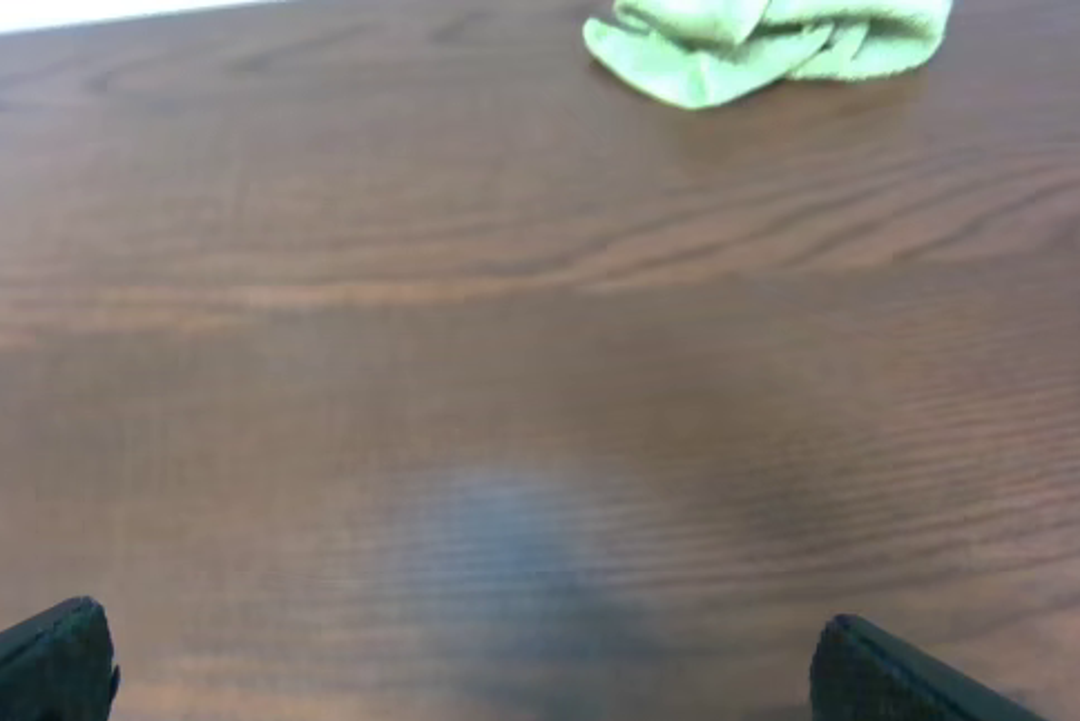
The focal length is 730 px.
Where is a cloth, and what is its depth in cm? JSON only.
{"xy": [699, 52], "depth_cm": 40.8}
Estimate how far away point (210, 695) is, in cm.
22.7
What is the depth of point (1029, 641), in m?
0.21
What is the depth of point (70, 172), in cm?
42.1
